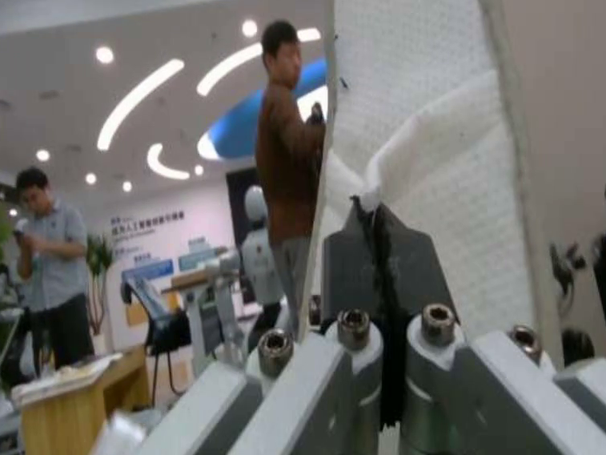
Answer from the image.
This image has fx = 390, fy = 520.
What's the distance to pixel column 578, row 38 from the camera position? about 1.35 metres
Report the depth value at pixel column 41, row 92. about 4.24 metres
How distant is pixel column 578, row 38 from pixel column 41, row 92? about 4.74 metres
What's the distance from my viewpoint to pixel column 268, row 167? about 1.96 metres
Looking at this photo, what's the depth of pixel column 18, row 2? about 3.53 metres
